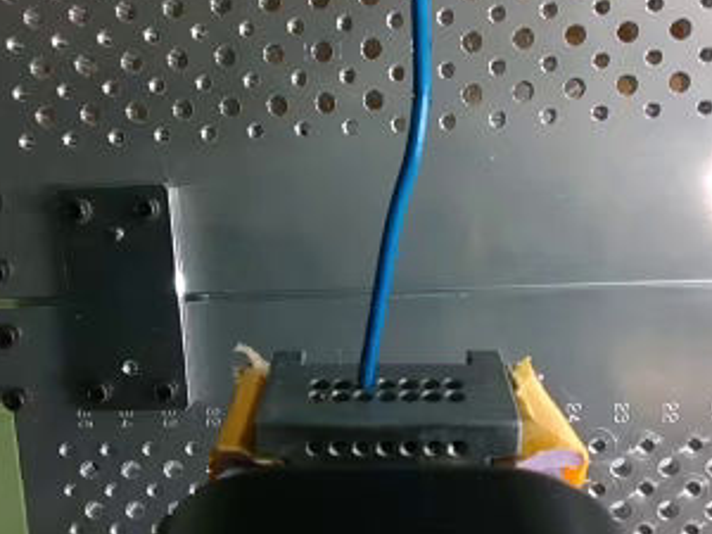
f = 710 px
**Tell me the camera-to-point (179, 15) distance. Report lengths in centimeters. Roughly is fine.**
roughly 30 centimeters

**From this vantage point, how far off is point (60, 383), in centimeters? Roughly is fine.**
roughly 33 centimeters

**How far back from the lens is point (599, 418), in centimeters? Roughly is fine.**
roughly 30 centimeters

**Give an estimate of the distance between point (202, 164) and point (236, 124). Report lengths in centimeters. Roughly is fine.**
roughly 2 centimeters

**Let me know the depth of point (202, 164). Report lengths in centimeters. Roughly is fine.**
roughly 31 centimeters

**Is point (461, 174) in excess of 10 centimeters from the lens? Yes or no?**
yes

